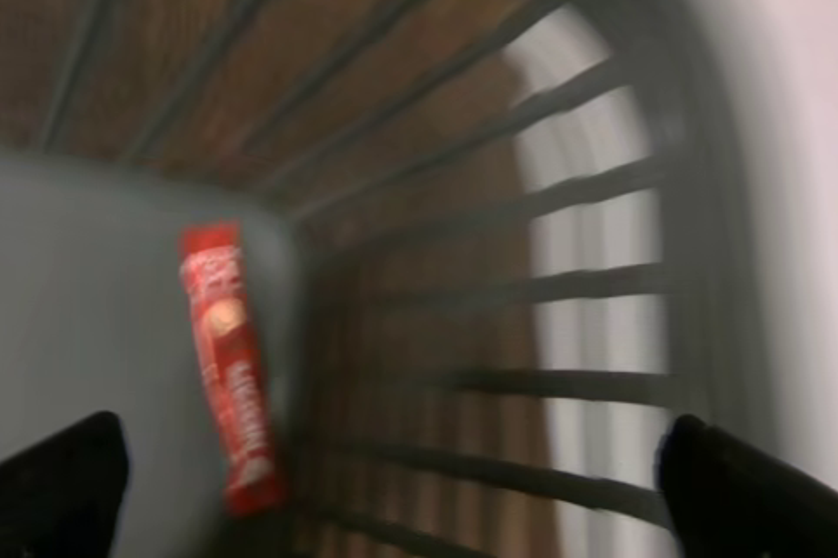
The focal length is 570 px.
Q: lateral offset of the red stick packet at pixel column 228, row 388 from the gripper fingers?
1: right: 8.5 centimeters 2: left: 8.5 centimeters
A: 2
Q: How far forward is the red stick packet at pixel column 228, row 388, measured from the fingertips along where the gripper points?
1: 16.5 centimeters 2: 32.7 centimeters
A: 1
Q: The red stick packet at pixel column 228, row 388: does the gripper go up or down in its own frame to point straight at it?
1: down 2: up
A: 1
